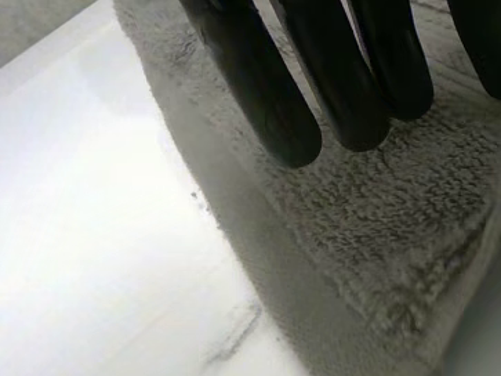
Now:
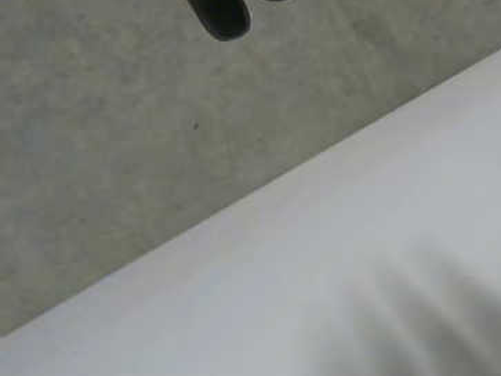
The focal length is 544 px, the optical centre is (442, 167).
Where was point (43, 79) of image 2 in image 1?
out of view
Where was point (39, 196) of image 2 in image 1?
out of view
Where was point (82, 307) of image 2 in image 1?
out of view
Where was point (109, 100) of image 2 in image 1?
out of view
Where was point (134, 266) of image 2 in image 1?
[29, 52]
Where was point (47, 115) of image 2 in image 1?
out of view
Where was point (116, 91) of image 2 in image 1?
out of view
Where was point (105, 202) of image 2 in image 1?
out of view
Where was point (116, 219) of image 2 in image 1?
out of view
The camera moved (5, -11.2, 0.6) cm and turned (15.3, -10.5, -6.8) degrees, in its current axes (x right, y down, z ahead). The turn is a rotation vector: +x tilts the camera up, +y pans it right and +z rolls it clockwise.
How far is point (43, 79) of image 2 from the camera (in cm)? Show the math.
Same point in image 1: out of view, so can't triangulate
Depth ~ 55.6 cm
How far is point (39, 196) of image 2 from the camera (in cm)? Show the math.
Same point in image 1: out of view, so can't triangulate
Depth ~ 57.5 cm
